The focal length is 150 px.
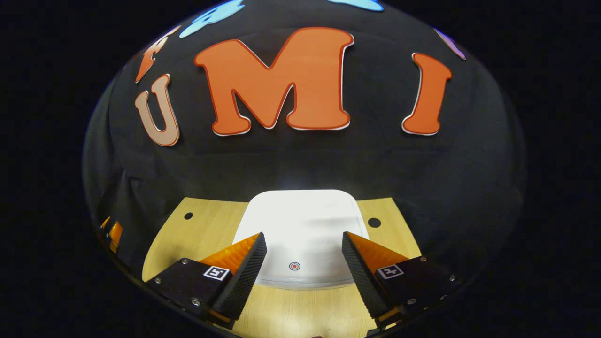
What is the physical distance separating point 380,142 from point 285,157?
265 mm

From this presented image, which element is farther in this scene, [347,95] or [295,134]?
[295,134]

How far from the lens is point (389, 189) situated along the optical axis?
52.4 centimetres

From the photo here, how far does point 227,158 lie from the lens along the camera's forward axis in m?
0.42

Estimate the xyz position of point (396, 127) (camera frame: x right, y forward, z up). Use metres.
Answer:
(0.246, 0.319, 0.135)

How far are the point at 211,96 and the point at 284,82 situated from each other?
0.576 ft

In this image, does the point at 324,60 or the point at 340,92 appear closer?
the point at 324,60

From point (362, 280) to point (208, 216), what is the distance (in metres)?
0.67

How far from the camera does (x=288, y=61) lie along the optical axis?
0.705ft

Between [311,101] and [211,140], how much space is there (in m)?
0.30

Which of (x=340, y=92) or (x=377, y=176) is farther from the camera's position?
(x=377, y=176)

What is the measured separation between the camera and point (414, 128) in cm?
31.1

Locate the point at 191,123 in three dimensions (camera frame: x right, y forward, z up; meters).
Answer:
(-0.313, 0.320, 0.159)

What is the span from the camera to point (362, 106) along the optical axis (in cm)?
29.0

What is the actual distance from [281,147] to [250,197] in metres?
0.32

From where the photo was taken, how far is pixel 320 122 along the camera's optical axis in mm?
321

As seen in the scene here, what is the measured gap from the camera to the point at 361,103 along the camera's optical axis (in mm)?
283

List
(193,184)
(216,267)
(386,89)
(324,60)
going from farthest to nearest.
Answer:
1. (193,184)
2. (386,89)
3. (324,60)
4. (216,267)

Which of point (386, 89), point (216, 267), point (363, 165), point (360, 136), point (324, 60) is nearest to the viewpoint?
point (216, 267)

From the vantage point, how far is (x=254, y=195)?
571 mm

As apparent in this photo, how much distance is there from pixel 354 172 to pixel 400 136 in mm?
194

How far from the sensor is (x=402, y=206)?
0.58 meters

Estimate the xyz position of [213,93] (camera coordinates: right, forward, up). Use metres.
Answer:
(-0.204, 0.257, 0.210)
